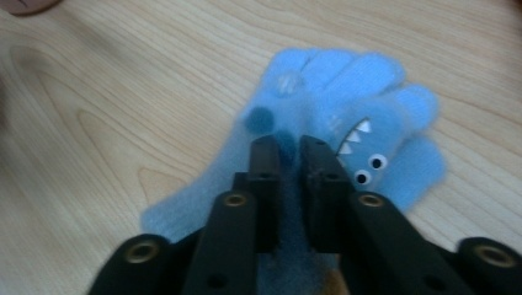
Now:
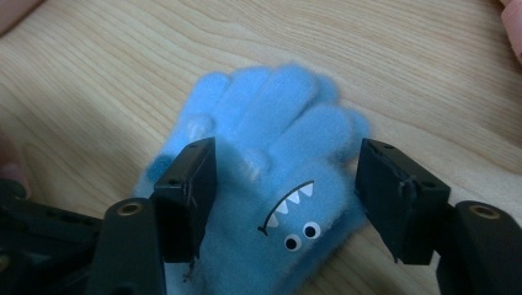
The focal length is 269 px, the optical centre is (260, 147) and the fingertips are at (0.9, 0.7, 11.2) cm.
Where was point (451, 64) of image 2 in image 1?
[490, 54]
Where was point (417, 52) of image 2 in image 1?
[460, 43]
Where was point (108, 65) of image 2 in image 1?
[164, 42]
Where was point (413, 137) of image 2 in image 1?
[465, 111]
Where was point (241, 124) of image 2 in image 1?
[330, 87]
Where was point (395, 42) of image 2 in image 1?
[440, 35]
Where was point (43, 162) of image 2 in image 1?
[100, 128]
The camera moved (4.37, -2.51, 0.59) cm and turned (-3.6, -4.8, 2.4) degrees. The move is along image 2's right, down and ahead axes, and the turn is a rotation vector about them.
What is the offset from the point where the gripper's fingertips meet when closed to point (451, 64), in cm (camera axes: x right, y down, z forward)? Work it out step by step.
Match in image 1: (490, 54)
Lens distortion: small
Corrected for the turn = (490, 54) rotated by (3.6, 4.8, -2.4) degrees = (534, 15)
Parallax in x = 534 - 451 = 83 px
Pixels from centre = 534 - 260 = 274 px
Depth = (focal length × move right - pixels from centre × move ahead) / parallax = (269 × 4.37 - 274 × 0.59) / 83 = (1175.53 - 161.66) / 83 = 1013.87 / 83 = 12.2 cm
Right of the camera = (x - centre x) × depth / focal length = (451 - 260) × 12.2 / 269 = 8.7 cm
Down from the camera = (y - centre y) × depth / focal length = (64 - 147) × 12.2 / 269 = -3.8 cm
From the fingertips = (right, down, depth) - fingertips = (8.7, -3.8, 12.2) - (0.9, 0.7, 11.2) = (7.8, -4.5, 1.0) cm
Is that point where the fingertips would close? no
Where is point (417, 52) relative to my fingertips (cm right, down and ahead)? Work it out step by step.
Match in image 1: (460, 43)
Lens distortion: small
Corrected for the turn = (460, 43) rotated by (3.6, 4.8, -2.4) degrees = (499, 5)
Parallax in x = 499 - 417 = 82 px
Pixels from centre = 499 - 260 = 239 px
Depth = (focal length × move right - pixels from centre × move ahead) / parallax = (269 × 4.37 - 239 × 0.59) / 82 = (1175.53 - 141.01) / 82 = 1034.52 / 82 = 12.6 cm
Right of the camera = (x - centre x) × depth / focal length = (417 - 260) × 12.6 / 269 = 7.4 cm
Down from the camera = (y - centre y) × depth / focal length = (52 - 147) × 12.6 / 269 = -4.4 cm
From the fingertips = (right, down, depth) - fingertips = (7.4, -4.4, 12.6) - (0.9, 0.7, 11.2) = (6.5, -5.1, 1.4) cm
Is that point where the fingertips would close? no
